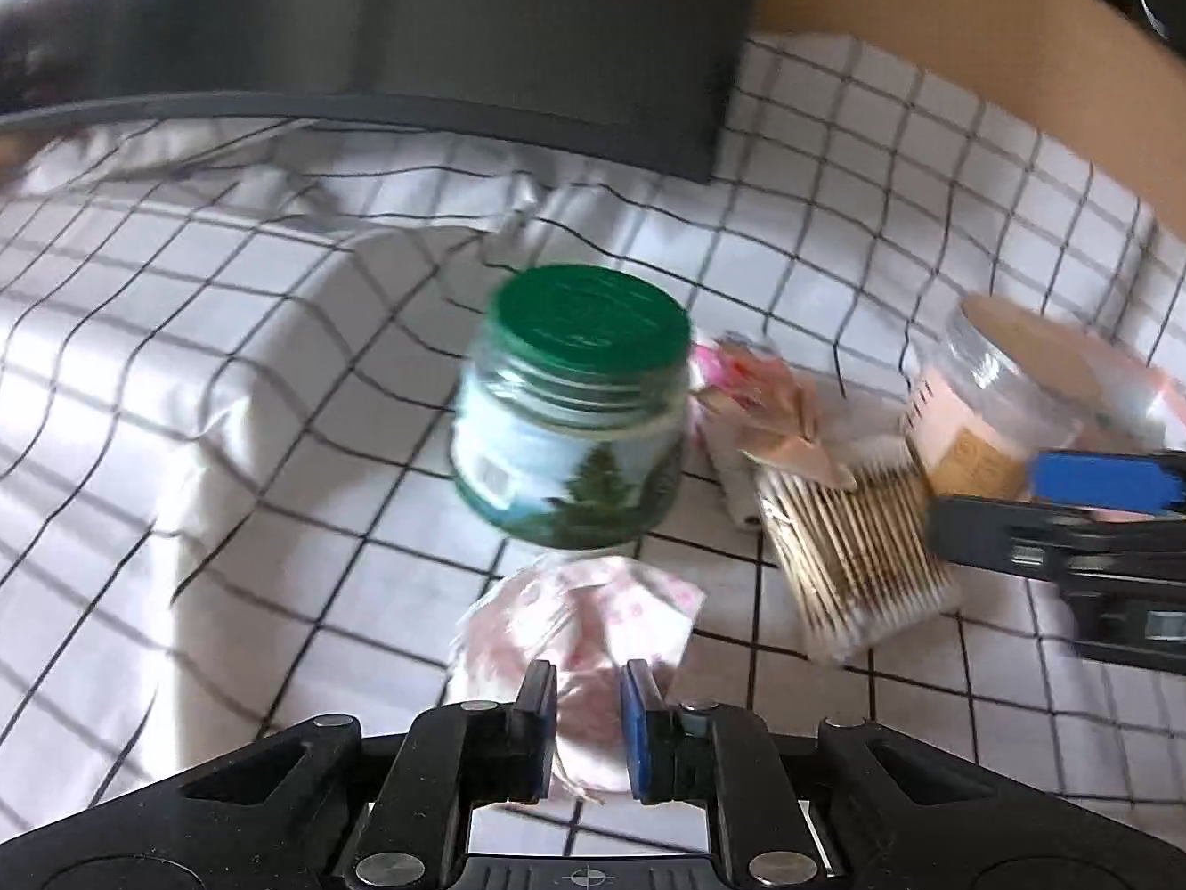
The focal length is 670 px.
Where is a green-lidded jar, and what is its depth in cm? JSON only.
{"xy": [573, 424], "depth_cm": 18.9}
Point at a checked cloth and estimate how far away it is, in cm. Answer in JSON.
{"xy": [137, 424], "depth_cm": 22.3}
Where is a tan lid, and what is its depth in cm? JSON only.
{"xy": [1039, 348], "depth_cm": 21.1}
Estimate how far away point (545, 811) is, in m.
0.169
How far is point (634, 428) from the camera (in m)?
0.193
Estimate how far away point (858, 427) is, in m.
0.237
